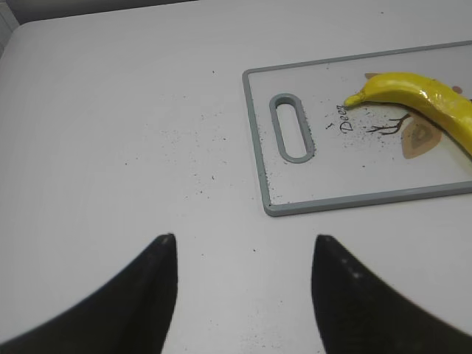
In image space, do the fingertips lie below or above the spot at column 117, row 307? Above.
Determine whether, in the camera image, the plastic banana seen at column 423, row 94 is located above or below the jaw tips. Above.
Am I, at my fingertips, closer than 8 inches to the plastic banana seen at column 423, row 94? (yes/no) No.
